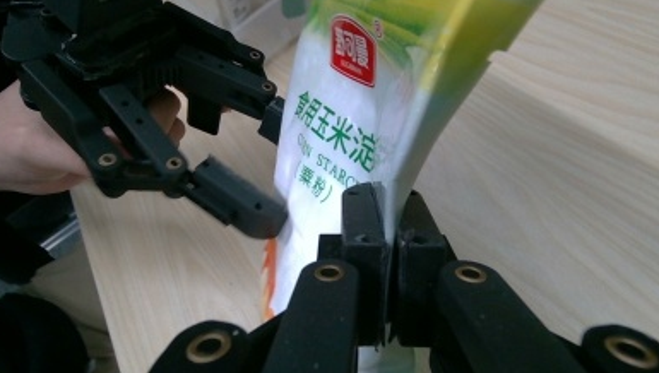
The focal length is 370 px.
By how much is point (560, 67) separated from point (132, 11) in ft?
0.872

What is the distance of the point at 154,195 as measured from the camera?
313mm

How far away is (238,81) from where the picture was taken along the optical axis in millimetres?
182

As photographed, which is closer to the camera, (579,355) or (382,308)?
(579,355)

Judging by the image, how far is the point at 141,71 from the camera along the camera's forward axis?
170 mm

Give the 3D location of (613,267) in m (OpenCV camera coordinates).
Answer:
(0.145, 0.042, 0.184)

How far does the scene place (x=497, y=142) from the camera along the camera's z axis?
0.241 meters

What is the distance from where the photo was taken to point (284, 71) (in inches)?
13.66

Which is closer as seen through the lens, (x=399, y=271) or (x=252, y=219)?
(x=399, y=271)

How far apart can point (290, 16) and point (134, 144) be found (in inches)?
9.29

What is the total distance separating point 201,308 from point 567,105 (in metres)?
0.276

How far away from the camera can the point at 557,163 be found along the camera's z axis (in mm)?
221

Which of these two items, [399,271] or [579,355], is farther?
[399,271]

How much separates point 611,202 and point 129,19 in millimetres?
264

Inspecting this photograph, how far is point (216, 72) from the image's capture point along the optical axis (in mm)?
182

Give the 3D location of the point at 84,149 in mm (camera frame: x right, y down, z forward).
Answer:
(-90, -14, 139)

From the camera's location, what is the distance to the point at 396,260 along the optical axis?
0.080 meters
